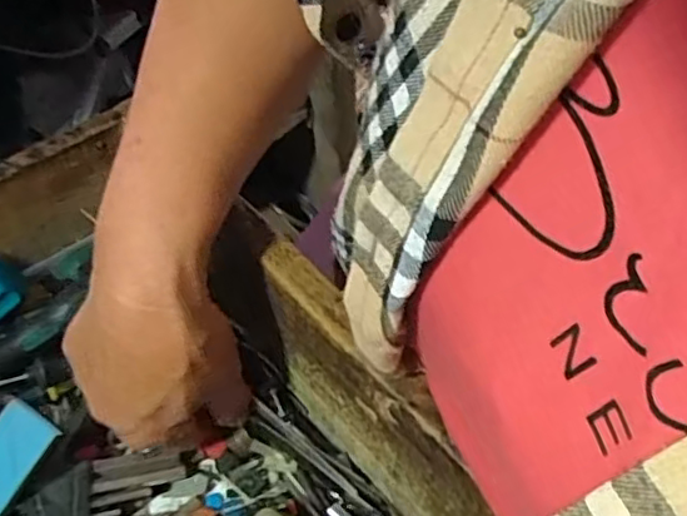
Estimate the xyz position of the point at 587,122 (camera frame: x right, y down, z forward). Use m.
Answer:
(0.062, -0.035, 0.193)

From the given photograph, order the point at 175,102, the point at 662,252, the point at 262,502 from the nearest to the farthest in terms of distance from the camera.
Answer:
the point at 662,252
the point at 175,102
the point at 262,502

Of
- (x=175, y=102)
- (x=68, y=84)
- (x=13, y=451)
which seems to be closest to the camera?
(x=175, y=102)

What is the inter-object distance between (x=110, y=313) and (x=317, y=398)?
130 millimetres

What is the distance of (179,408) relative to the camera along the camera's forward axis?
0.344 m

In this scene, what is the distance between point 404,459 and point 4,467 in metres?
0.195

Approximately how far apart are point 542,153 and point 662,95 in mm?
35

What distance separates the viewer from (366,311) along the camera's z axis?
0.883 ft

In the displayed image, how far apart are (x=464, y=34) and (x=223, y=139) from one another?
136 millimetres

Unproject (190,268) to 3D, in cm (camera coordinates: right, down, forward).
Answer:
(-6.6, 0.5, 32.1)

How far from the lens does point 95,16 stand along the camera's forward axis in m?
0.721

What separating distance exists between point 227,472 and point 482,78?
0.921 ft

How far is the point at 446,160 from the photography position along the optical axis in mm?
217

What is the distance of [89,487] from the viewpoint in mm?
382

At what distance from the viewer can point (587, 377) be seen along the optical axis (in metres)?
0.205

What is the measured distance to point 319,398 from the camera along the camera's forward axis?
0.402 metres

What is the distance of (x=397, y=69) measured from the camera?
9.62 inches

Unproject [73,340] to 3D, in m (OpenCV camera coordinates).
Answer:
(-0.134, 0.041, 0.363)

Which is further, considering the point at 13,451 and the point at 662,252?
the point at 13,451

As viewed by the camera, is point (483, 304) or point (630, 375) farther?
point (483, 304)

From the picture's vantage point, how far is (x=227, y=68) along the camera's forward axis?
318 mm

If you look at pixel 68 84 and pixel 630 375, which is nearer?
pixel 630 375

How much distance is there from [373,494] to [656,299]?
0.810ft
